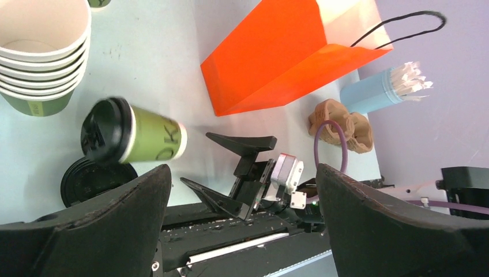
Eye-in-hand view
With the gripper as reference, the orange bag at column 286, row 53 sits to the right.
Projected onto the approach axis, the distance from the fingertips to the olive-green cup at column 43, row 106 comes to 4.9 inches.
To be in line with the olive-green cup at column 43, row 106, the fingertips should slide 9.0 inches to the left.
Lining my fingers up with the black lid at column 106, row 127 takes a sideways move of 6.2 inches to the left.
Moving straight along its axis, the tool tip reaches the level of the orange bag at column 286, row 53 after 8.7 inches.
